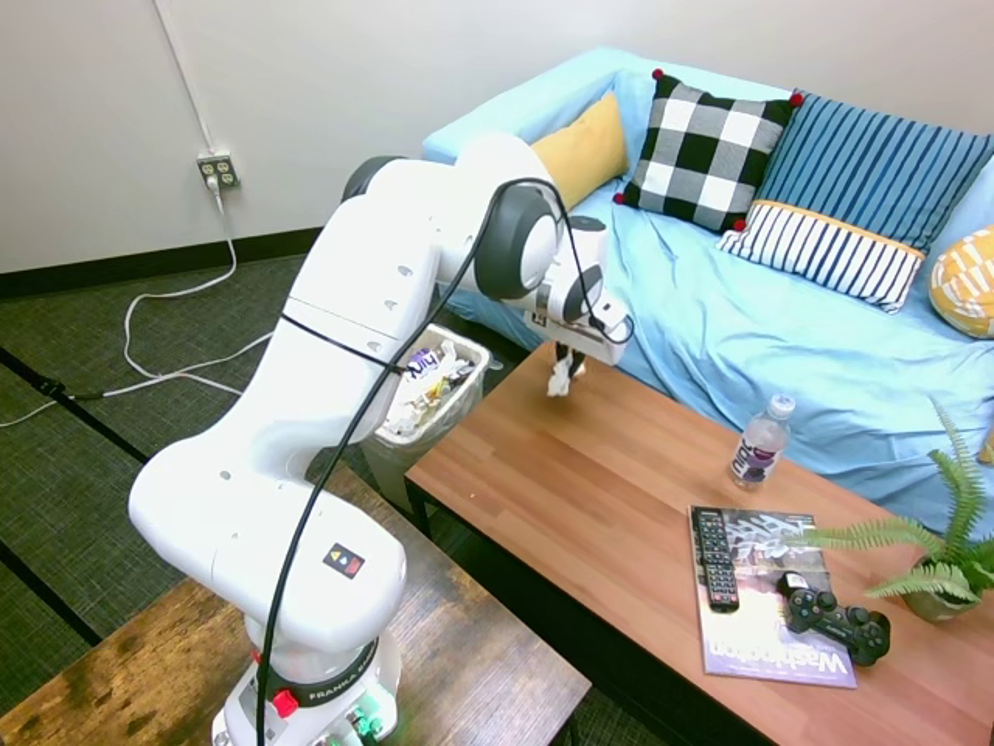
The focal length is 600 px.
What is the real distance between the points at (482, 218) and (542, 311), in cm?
42.5
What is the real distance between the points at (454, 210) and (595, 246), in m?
0.46
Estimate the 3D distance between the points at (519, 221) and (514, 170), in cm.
11.5
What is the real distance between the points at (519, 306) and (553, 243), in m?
0.42
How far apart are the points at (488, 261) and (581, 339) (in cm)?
58.7
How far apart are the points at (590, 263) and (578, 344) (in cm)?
19.9
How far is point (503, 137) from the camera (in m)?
0.62
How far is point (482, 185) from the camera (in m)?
0.54
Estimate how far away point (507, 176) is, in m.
0.60
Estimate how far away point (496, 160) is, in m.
0.61
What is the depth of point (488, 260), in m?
0.52
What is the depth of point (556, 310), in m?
0.92
